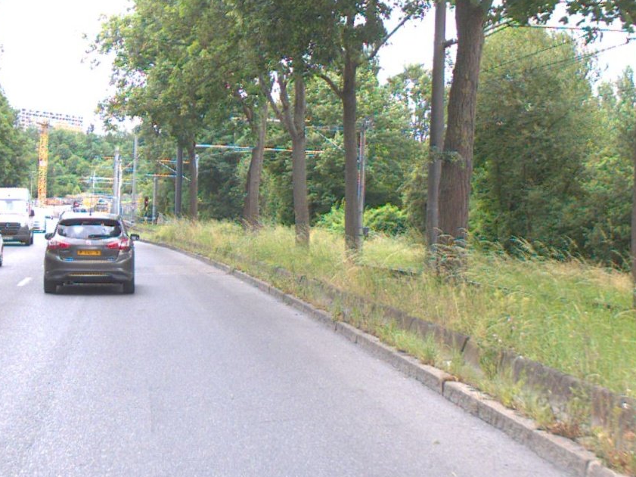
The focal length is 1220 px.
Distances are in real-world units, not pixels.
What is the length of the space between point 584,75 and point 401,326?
39477 mm

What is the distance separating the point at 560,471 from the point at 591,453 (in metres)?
0.21

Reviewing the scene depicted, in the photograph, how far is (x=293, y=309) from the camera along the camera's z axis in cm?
1992

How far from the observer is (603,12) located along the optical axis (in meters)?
16.1

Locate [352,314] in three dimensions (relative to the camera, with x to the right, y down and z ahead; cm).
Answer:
(46, 95, 1636)

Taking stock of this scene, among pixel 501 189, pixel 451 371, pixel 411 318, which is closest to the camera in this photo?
pixel 451 371

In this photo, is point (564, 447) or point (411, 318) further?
point (411, 318)

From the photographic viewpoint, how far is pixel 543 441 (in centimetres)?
841

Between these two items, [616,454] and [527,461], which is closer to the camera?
[616,454]

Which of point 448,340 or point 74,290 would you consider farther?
point 74,290

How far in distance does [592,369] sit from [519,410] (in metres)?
1.28

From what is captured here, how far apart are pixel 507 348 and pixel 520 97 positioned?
3963cm

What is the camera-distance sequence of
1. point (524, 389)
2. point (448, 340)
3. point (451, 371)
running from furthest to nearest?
point (448, 340) → point (451, 371) → point (524, 389)

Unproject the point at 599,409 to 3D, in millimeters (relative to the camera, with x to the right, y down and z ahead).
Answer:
(1870, 1090, 8423)

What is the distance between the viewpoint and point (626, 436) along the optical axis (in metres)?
7.46

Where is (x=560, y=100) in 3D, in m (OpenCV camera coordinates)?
(9.50, -5.17, 49.13)

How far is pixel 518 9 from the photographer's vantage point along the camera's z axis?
1380 cm

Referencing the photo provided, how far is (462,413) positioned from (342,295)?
23.9 feet

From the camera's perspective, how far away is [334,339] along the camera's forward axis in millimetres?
15297

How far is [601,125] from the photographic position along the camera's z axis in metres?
51.1

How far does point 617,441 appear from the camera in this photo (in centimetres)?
742

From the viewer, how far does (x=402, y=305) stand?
15937 millimetres

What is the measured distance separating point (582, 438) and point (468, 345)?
160 inches
